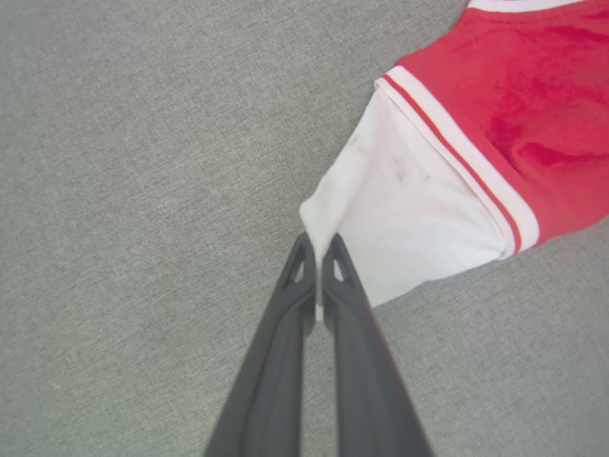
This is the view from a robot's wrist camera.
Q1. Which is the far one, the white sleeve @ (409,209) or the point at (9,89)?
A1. The point at (9,89), by depth.

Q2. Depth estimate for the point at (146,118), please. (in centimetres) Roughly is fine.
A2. I'd say 20 cm.

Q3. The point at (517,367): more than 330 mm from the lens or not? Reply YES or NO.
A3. NO

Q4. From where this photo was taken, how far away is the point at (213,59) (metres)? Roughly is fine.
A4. I'd estimate 0.20 m.

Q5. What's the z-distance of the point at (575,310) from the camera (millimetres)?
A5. Depth: 170 mm.

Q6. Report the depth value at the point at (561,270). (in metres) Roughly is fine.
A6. Roughly 0.17 m.

